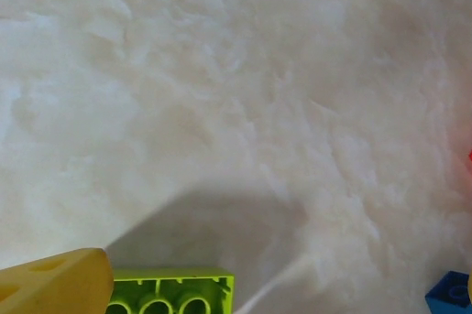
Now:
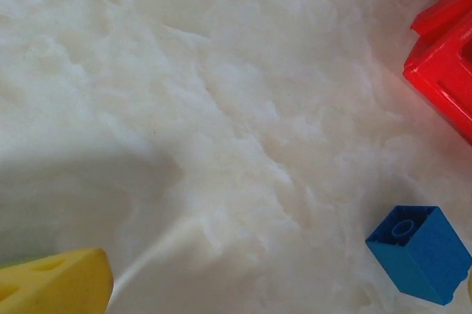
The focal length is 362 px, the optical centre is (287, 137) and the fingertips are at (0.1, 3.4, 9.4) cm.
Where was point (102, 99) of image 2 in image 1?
[263, 152]
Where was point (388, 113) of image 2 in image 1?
[453, 192]
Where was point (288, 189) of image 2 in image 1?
[376, 244]
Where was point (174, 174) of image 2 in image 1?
[302, 218]
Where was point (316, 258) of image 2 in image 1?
[389, 304]
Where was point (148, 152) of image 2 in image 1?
[287, 198]
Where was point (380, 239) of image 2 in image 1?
[438, 297]
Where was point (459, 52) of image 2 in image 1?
out of view
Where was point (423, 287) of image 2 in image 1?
out of view
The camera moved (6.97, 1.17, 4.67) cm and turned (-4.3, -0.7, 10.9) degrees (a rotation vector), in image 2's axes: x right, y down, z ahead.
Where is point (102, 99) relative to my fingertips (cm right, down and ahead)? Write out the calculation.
Same point in image 1: (263, 152)
Lens distortion: small
Without the rotation = (263, 152) rotated by (4.3, 0.7, -10.9) degrees = (268, 129)
Disparity in x = 268 - 102 = 166 px
Pixels from centre = 268 - 287 = -19 px
Depth = (focal length * move right - pixels from centre * move ahead) / disparity = (362 * 6.97 - (-19) * 4.67) / 166 = (2523.14 - (-88.73)) / 166 = 2611.87 / 166 = 15.7 cm
Right of the camera = (x - centre x) * depth / focal length = (102 - 287) * 15.7 / 362 = -8.0 cm
Down from the camera = (y - centre y) * depth / focal length = (99 - 137) * 15.7 / 362 = -1.6 cm
From the fingertips = (right, down, depth) - fingertips = (-8.0, -1.6, 15.7) - (0.1, 3.4, 9.4) = (-8.1, -5.0, 6.3) cm
Between the fingers? no
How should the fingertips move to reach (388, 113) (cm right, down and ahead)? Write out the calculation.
Same point in image 1: (453, 192)
Lens distortion: small
Without the rotation = (453, 192) rotated by (4.3, 0.7, -10.9) degrees = (462, 132)
Disparity in x = 462 - 388 = 74 px
Pixels from centre = 462 - 287 = 175 px
Depth = (focal length * move right - pixels from centre * move ahead) / disparity = (362 * 6.97 - 175 * 4.67) / 74 = (2523.14 - 817.25) / 74 = 1705.89 / 74 = 23.1 cm
Right of the camera = (x - centre x) * depth / focal length = (388 - 287) * 23.1 / 362 = 6.4 cm
Down from the camera = (y - centre y) * depth / focal length = (113 - 137) * 23.1 / 362 = -1.5 cm
From the fingertips = (right, down, depth) - fingertips = (6.4, -1.5, 23.1) - (0.1, 3.4, 9.4) = (6.3, -4.9, 13.7) cm
Between the fingers? no
